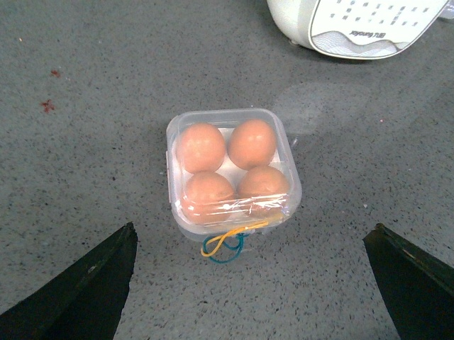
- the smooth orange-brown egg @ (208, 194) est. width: 0.039 m.
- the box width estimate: 0.098 m.
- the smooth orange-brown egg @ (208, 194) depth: 0.205 m.
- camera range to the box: 0.205 m.
